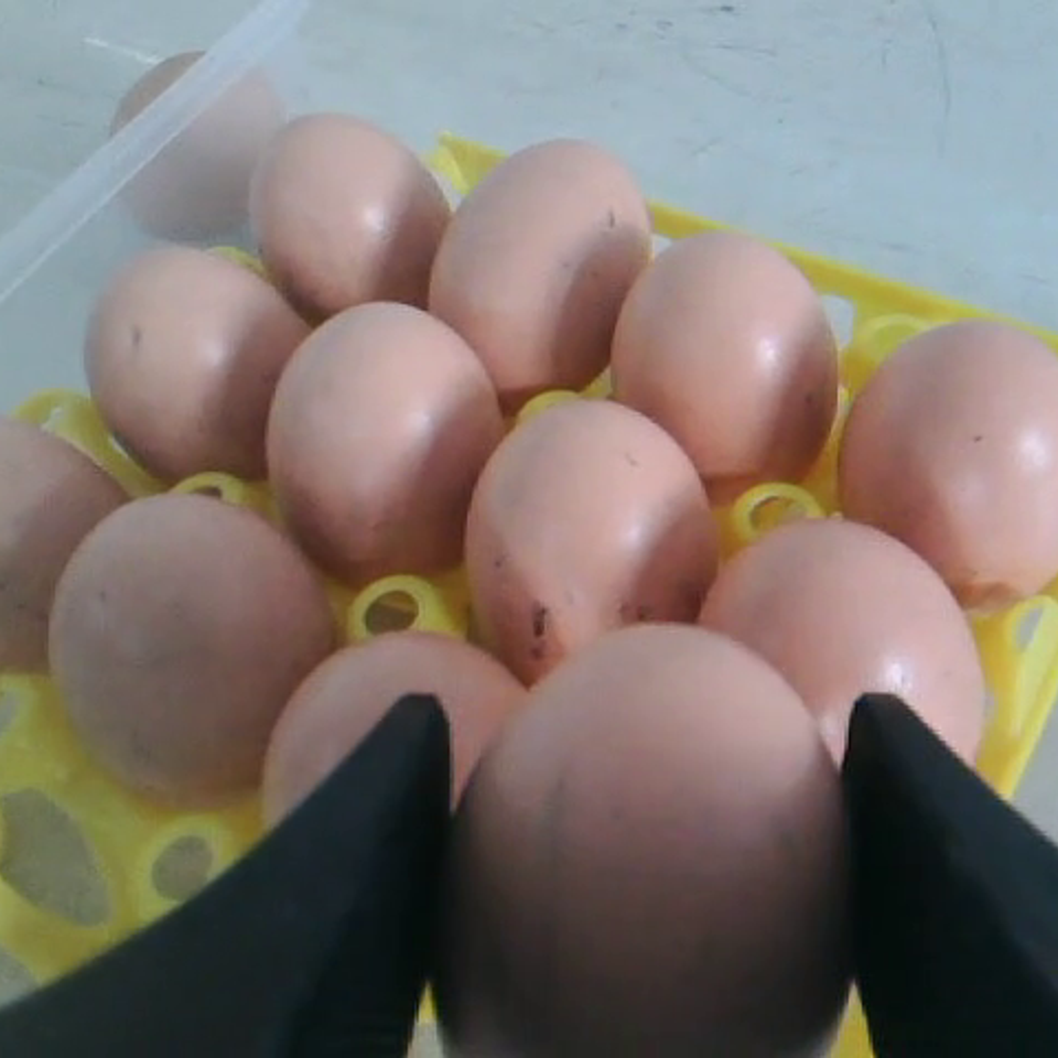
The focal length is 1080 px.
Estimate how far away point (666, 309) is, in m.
0.191
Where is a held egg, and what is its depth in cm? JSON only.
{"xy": [649, 860], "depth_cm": 9.1}
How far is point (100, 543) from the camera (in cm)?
17.0
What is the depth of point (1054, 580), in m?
0.186
